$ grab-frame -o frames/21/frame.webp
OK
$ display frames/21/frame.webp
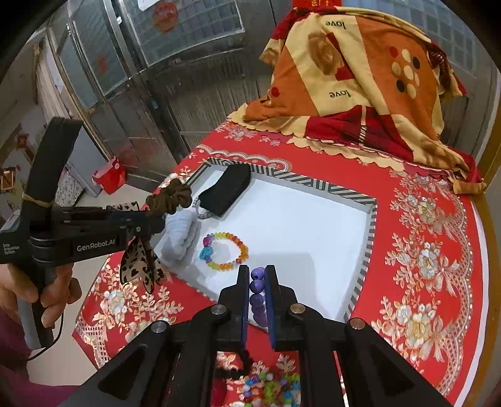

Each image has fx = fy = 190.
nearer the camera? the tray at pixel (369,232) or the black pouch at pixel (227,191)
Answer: the tray
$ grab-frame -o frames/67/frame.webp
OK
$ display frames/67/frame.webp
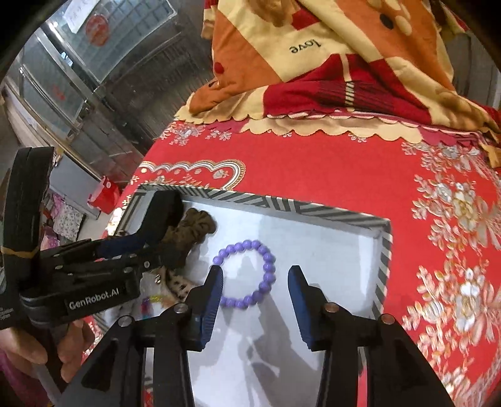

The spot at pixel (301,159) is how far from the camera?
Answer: 8.8 in
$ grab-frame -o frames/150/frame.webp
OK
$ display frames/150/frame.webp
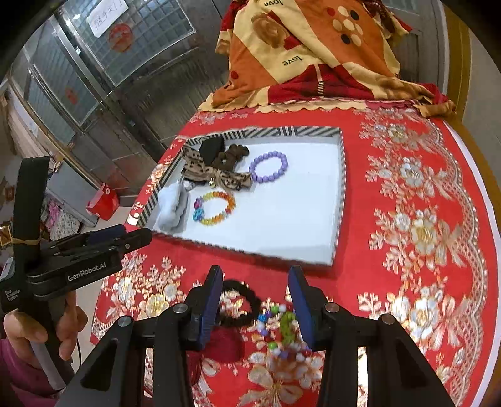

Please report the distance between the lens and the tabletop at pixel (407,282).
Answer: 6.5 in
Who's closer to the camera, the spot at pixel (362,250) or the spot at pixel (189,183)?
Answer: the spot at pixel (362,250)
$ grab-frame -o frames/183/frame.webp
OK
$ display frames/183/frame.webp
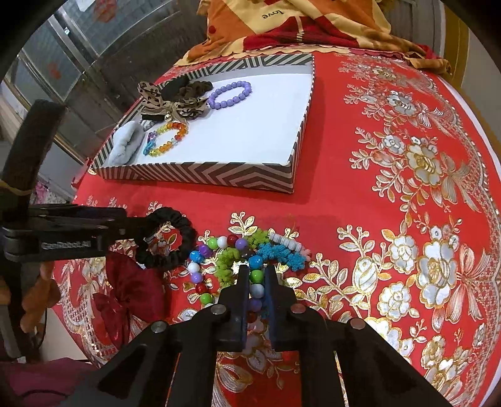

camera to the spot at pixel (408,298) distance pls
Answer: 3.8 in
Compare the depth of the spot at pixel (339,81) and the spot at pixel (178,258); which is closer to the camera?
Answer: the spot at pixel (178,258)
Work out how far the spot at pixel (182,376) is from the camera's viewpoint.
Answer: 1.5 in
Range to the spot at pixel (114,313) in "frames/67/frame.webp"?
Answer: 6.9 in
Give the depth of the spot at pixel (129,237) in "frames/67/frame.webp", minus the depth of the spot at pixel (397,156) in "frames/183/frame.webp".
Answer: 1.6 in
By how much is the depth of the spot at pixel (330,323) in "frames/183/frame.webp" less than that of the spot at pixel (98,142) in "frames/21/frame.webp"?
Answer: 66.9 in
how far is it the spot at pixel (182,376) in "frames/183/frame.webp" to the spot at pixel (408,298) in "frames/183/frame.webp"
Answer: 5.7 in
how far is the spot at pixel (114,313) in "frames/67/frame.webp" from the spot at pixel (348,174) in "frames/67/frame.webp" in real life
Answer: 12.8 in
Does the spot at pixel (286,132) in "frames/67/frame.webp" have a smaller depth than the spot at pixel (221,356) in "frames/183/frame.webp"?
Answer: no
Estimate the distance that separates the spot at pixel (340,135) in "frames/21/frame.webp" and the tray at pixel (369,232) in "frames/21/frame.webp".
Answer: 10.5 in
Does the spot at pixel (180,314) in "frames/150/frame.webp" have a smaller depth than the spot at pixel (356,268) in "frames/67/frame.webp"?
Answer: yes
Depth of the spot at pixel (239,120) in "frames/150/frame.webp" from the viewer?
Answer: 17.2 in
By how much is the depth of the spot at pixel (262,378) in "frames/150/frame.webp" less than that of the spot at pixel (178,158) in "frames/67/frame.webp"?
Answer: 6.1 in
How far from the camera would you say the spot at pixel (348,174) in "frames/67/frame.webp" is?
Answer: 7.5 in
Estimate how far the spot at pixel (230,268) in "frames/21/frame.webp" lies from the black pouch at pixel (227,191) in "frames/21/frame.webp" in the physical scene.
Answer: 5.1 in
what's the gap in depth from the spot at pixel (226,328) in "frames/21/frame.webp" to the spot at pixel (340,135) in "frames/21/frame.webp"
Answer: 12.4 in
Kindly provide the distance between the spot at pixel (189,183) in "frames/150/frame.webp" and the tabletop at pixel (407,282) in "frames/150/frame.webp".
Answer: 15.6 in
